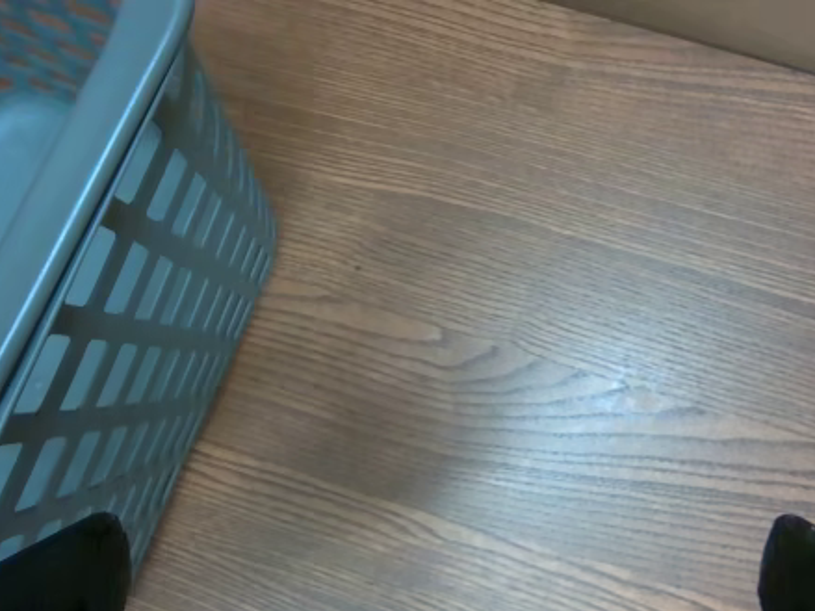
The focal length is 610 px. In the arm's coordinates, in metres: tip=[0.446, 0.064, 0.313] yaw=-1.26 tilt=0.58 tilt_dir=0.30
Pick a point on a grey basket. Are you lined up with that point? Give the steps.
Grey basket: pixel (58, 229)
Where the gripper would land: (431, 441)
Gap right in the image ≈ -0.094 m
Gap up in the image ≈ 0.066 m
Image right, in the arm's axes = (cos(yaw), sin(yaw)) = (cos(-1.26), sin(-1.26)) = (0.306, -0.952)
Image up, in the arm's axes = (-sin(yaw), cos(yaw)) = (0.952, 0.306)
Move = gap right · image right + gap up · image up = -0.094 · (0.306, -0.952) + 0.066 · (0.952, 0.306) = (0.034, 0.110) m
New position = tip + move = (0.446, 0.064) + (0.034, 0.110) = (0.480, 0.174) m
Length of the move = √(0.034² + 0.110²) = 0.115 m
Lined up (within 0.02 m)? 0.115 ≥ 0.02, so no
